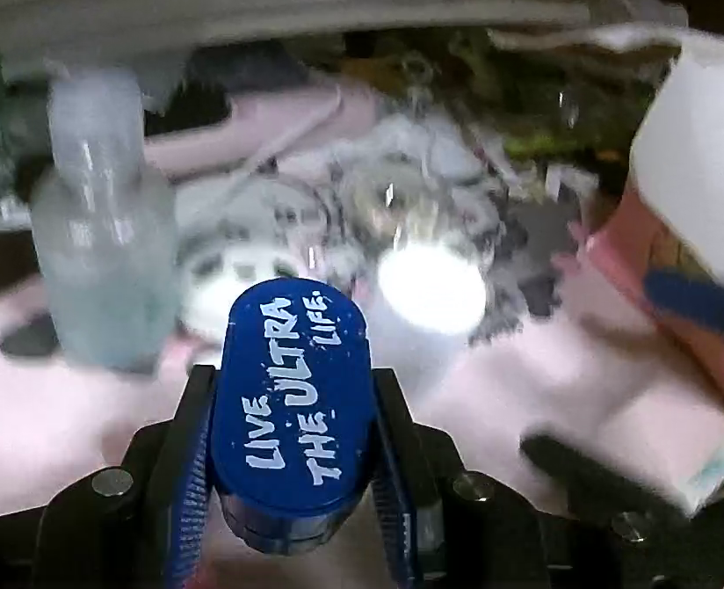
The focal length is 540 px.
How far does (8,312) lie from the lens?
0.186 metres

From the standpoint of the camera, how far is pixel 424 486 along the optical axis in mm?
82

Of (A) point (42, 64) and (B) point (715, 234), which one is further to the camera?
(A) point (42, 64)

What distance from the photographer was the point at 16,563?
6.3 cm

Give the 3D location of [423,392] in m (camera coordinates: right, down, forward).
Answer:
(0.024, 0.037, 0.203)

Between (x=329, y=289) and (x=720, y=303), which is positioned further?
(x=720, y=303)

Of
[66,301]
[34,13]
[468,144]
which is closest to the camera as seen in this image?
[66,301]

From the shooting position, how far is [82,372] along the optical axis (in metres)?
0.181

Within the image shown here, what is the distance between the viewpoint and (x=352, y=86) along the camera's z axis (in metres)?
0.327

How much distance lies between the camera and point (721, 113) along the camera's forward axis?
19.7 cm

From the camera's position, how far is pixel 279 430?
102 mm

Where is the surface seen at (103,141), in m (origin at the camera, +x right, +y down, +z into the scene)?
(-0.068, -0.040, 0.128)

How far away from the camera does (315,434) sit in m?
0.103

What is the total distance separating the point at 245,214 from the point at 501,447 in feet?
0.538

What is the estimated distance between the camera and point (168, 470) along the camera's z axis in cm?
8.1

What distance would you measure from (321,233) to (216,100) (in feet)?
0.299

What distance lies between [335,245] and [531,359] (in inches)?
4.31

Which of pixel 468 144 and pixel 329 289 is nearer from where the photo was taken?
pixel 329 289

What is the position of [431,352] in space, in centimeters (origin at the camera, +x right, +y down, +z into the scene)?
(2.4, 1.9, 18.0)

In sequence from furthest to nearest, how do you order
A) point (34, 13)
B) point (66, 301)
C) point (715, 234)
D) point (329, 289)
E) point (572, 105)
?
1. point (572, 105)
2. point (34, 13)
3. point (715, 234)
4. point (66, 301)
5. point (329, 289)

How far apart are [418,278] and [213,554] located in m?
0.113

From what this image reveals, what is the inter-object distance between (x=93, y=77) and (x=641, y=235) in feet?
0.935

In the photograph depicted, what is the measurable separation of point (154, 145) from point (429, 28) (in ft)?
0.925
